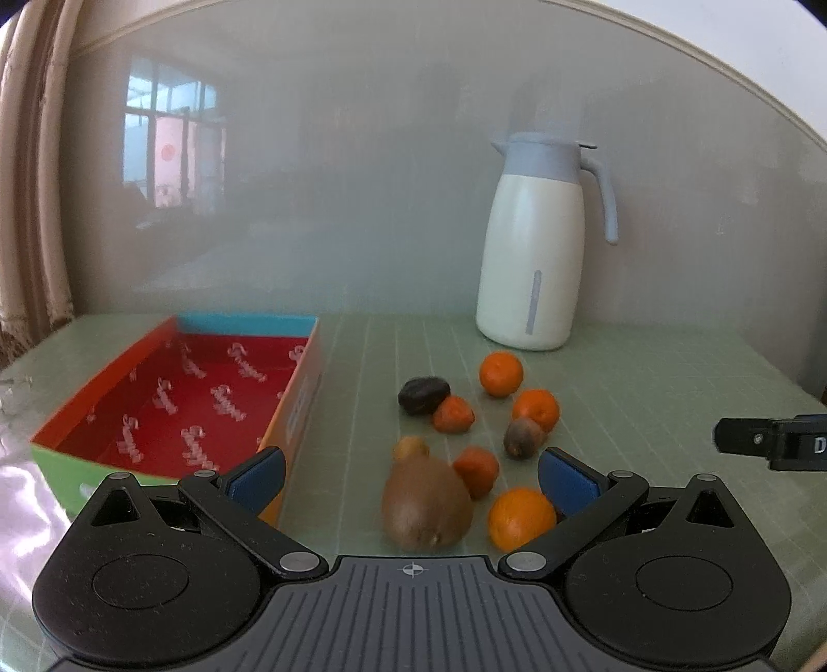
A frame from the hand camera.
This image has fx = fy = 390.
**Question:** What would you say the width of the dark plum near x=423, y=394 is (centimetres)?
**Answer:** 4.5

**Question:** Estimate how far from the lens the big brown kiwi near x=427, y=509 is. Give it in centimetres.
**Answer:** 18.7

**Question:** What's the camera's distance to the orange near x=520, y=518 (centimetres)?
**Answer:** 19.1

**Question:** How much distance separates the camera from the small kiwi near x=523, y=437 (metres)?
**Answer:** 0.273

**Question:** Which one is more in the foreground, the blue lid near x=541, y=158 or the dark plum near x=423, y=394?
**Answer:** dark plum

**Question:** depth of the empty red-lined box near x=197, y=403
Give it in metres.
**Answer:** 0.315

